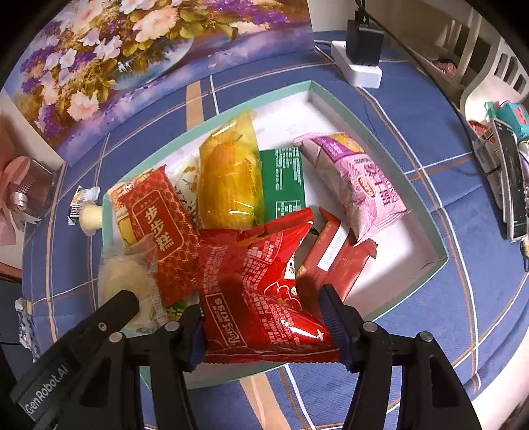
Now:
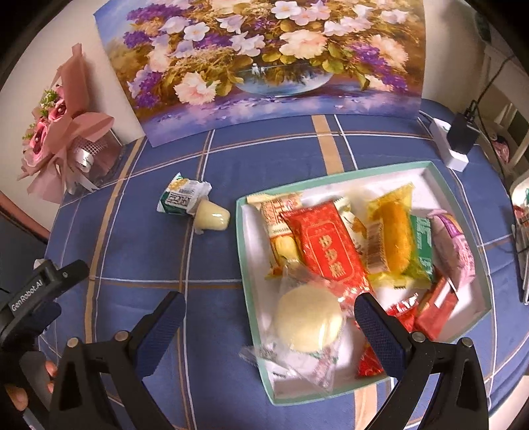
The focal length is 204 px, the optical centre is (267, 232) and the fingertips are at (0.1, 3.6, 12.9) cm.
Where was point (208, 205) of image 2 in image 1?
[89, 208]
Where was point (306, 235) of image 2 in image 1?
[132, 213]
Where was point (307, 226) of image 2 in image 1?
[132, 203]
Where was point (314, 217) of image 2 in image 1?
[139, 191]
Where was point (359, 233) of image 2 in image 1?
[195, 192]
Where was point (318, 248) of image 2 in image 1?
[145, 223]
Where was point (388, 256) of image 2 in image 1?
[207, 212]
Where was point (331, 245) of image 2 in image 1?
[156, 216]
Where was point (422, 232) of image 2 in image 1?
[283, 167]
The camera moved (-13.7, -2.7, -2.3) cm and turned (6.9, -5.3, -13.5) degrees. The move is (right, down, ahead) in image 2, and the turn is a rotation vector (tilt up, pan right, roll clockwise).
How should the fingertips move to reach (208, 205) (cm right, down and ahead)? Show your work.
In image 1: (89, 208)
Lens distortion: too large to triangulate
Estimated depth ≈ 24.2 cm
Right of the camera ≈ -7.3 cm
Down from the camera ≈ -3.4 cm
Offset = (right, down, depth) - fingertips = (-7.3, -3.4, 24.2) - (0.1, 3.6, 12.9) = (-7.4, -7.0, 11.3) cm
Between the fingers? no
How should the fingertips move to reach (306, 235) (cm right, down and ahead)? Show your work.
In image 1: (132, 213)
Lens distortion: too large to triangulate
Estimated depth ≈ 19.0 cm
Right of the camera = (x - centre x) · depth / focal length = (306 - 267) · 19.0 / 204 = 3.6 cm
Down from the camera = (y - centre y) · depth / focal length = (235 - 232) · 19.0 / 204 = 0.3 cm
Offset = (right, down, depth) - fingertips = (3.6, 0.3, 19.0) - (0.1, 3.6, 12.9) = (3.5, -3.3, 6.1) cm
Between the fingers? no
